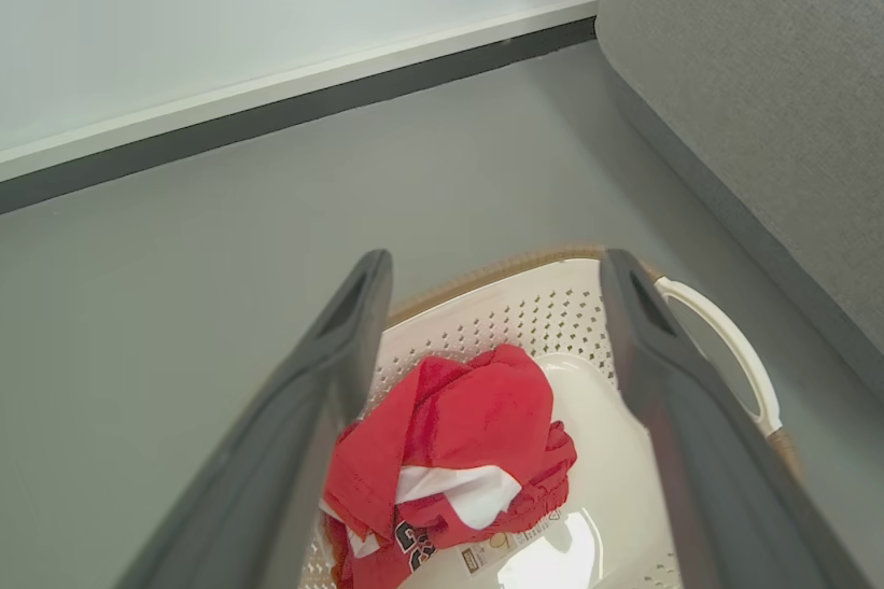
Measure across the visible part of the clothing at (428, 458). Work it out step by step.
Actual span ≈ 11.5 cm
Opposite edges: (392, 388), (472, 543)
Apparent span = √((472 - 392)² + (543 - 388)²) = 174 px
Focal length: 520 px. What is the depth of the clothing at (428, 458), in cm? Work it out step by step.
Depth = focal length · actual span / apparent span = 520 · 11.5 / 174 = 34.4 cm
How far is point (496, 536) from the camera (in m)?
0.39
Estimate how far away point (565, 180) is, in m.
0.59
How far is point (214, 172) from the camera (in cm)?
56.4
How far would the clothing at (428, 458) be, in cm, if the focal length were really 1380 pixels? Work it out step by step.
Depth = focal length · actual span / apparent span = 1380 · 11.5 / 174 = 91.2 cm
